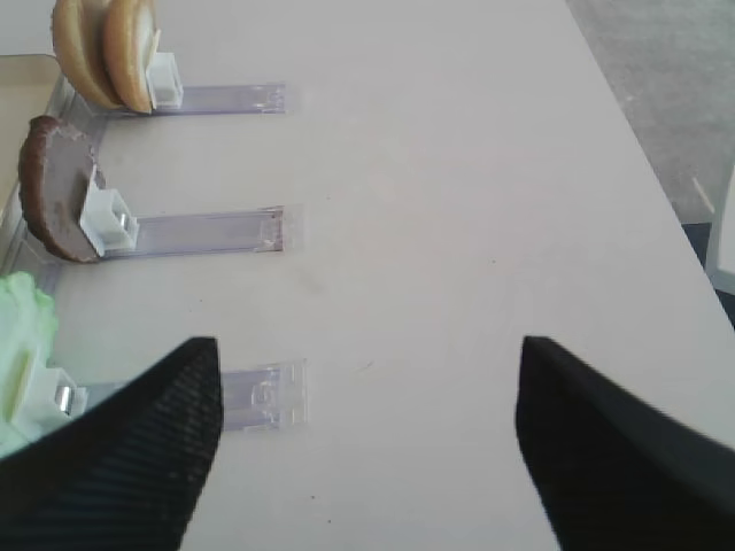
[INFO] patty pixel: (57, 189)
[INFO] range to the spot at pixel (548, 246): 368 mm
